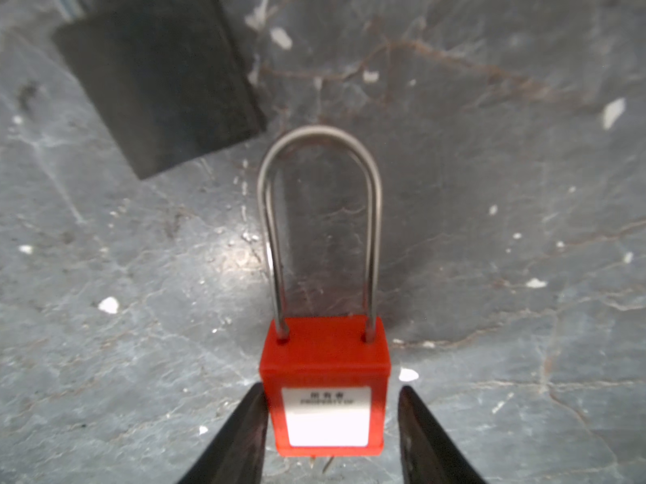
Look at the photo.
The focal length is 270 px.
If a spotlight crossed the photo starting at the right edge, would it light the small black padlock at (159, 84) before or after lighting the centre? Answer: after
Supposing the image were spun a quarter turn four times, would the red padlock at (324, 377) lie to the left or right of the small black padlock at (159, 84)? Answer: right
